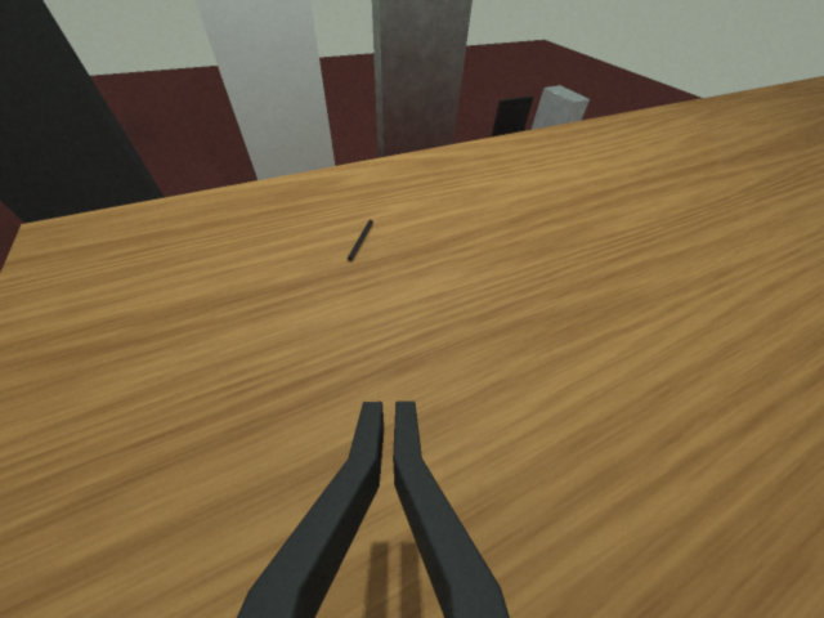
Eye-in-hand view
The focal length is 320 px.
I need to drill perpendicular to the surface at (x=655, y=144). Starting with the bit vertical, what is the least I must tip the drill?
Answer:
roughly 0°
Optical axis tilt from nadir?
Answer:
roughly 39°
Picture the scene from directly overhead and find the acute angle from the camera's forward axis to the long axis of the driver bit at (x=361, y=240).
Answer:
roughly 12°
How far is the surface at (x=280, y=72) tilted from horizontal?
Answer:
roughly 90°
